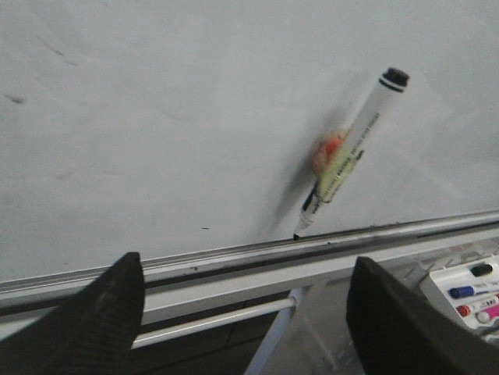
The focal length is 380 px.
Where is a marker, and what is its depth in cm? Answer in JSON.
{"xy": [392, 83], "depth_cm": 21.5}
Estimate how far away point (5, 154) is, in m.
0.171
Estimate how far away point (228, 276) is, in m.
0.326
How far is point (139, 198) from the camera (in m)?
0.218
